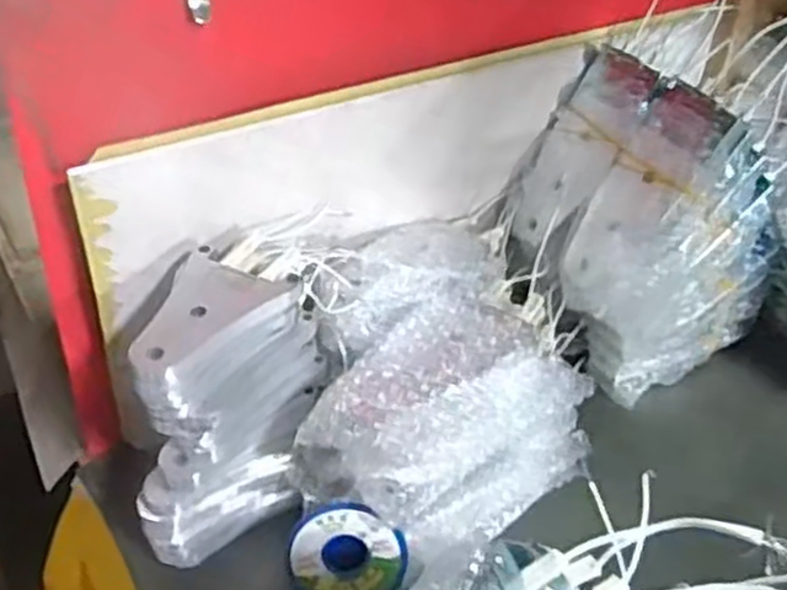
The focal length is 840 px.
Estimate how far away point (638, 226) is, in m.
0.570
